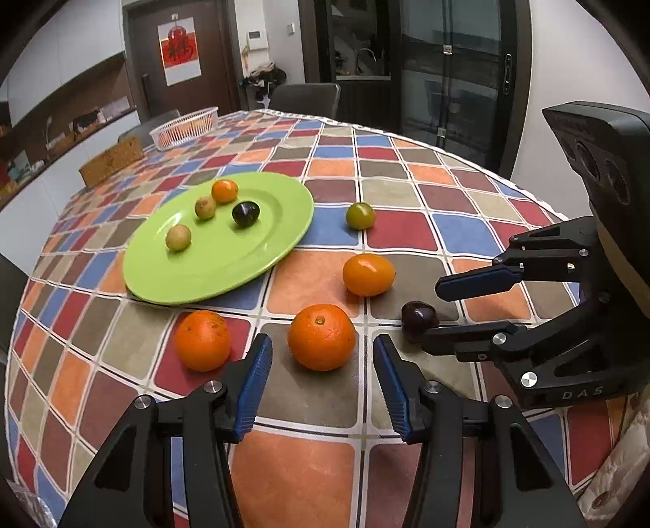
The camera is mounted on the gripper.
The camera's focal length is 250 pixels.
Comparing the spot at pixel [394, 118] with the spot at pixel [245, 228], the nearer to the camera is the spot at pixel [245, 228].
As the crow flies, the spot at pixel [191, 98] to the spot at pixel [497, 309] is 2522 millimeters.
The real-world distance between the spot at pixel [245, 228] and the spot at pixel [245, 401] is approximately 204 millimeters.
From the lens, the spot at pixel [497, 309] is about 165 millimeters away.
